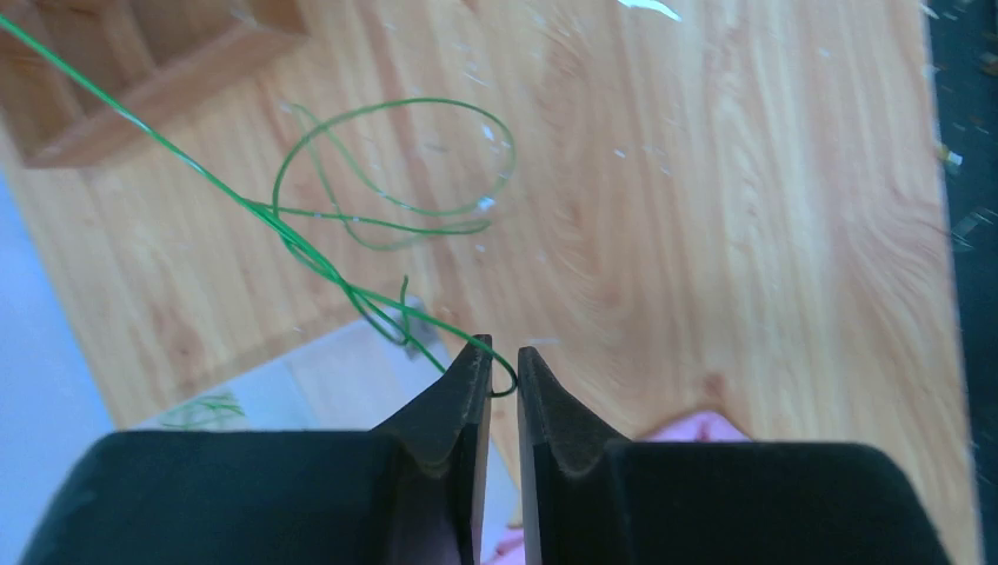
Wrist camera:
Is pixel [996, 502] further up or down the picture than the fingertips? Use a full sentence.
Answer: In the picture, pixel [996, 502] appears further down.
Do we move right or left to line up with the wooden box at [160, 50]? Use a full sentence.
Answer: Compared with the jaws, the wooden box at [160, 50] is off to the left.
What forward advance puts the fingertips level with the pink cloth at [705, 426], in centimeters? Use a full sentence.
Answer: The forward offset of the pink cloth at [705, 426] from the gripper's fingertips along the gripper's pointing direction is 4.6cm.
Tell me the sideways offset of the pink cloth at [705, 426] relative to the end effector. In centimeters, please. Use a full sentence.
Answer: The side offset from the fingertips to the pink cloth at [705, 426] works out to 11.4cm right.
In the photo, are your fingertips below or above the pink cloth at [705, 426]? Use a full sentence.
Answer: The fingertips appear above the pink cloth at [705, 426] in the photo.
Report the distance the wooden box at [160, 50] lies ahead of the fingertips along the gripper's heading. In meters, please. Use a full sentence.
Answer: The fingertips would draw level with the wooden box at [160, 50] after a forward move of 0.260m.
